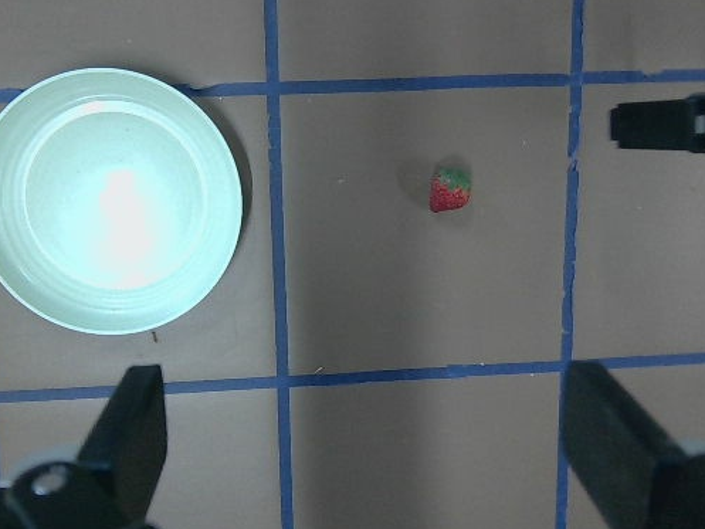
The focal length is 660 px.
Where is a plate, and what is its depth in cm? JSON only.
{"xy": [107, 203], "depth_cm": 50.4}
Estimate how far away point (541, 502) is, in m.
0.574
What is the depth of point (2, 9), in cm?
48.6
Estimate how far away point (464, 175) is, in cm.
52.5
